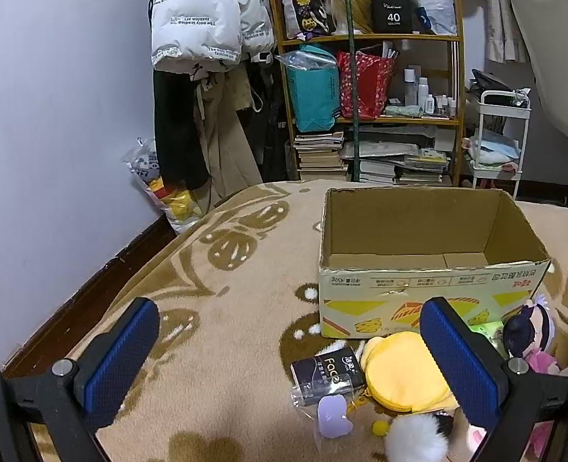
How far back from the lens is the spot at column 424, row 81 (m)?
1.036 m
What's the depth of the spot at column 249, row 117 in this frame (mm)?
1219 mm
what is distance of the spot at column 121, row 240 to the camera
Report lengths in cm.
118.2 cm
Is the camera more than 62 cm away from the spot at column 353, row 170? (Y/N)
Y
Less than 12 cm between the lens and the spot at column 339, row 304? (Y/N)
N
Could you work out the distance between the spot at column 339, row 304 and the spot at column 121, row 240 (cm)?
115.6 cm
